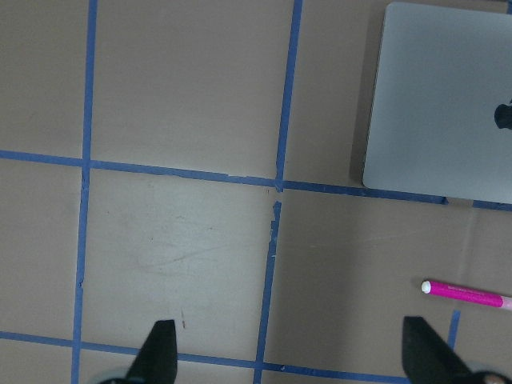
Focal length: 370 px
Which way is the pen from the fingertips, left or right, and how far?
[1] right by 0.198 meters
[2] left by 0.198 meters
1

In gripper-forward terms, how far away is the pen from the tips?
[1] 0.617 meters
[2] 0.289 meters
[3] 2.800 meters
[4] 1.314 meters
2

